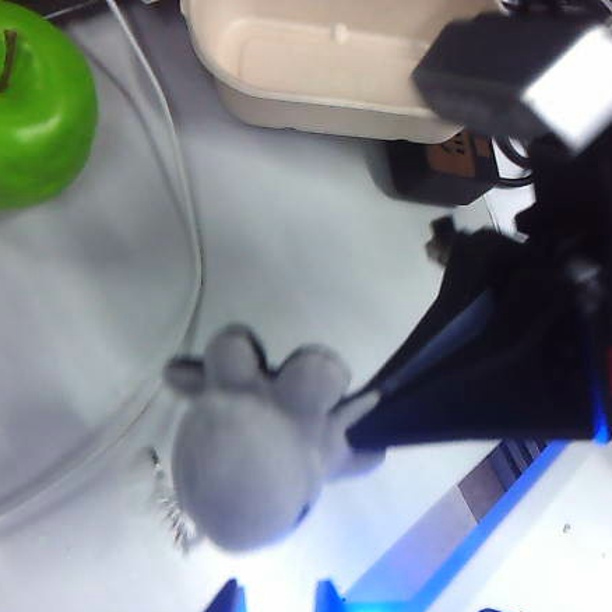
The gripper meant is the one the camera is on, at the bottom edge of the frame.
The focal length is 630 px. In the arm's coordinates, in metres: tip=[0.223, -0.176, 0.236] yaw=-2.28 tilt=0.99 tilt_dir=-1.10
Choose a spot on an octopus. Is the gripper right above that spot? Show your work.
Octopus: at (249, 454)
Going straight down, the gripper lands at: (56, 587)
Error right in the picture: about 0.029 m
Error up in the picture: about 0.038 m
Picture right, in the arm's axes = (cos(yaw), sin(yaw)) = (cos(-2.28), sin(-2.28)) = (-0.651, -0.759)
Picture up, in the arm's axes = (-sin(yaw), cos(yaw)) = (0.759, -0.651)
Move = error right * picture right + error up * picture up = 0.029 * (-0.651, -0.759) + 0.038 * (0.759, -0.651) = (0.010, -0.047) m
New position = tip + move = (0.223, -0.176) + (0.010, -0.047) = (0.233, -0.223) m
Distance to move = sqrt(0.010^2 + (-0.047)^2) = 0.048 m
Lined up (within 0.02 m)? 0.048 >= 0.02, so no
